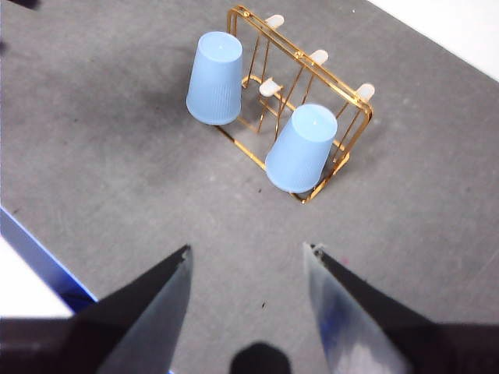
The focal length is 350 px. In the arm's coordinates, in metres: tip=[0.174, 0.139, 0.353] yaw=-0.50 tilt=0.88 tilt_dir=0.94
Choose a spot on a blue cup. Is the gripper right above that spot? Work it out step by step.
Blue cup: pixel (214, 95)
Going straight down, the gripper lands at: (207, 339)
Offset right in the image ≈ -0.020 m
Offset up in the image ≈ 0.287 m
Image right, in the arm's axes = (cos(yaw), sin(yaw)) = (cos(-0.50), sin(-0.50)) = (0.878, -0.479)
Image up, in the arm's axes = (-sin(yaw), cos(yaw)) = (0.479, 0.878)
Move = offset right × image right + offset up × image up = -0.020 × (0.878, -0.479) + 0.287 × (0.479, 0.878) = (0.120, 0.262) m
New position = tip + move = (0.174, 0.139) + (0.120, 0.262) = (0.294, 0.401) m
Length of the move = √(0.120² + 0.262²) = 0.288 m
Lined up (within 0.02 m)? 0.288 ≥ 0.02, so no
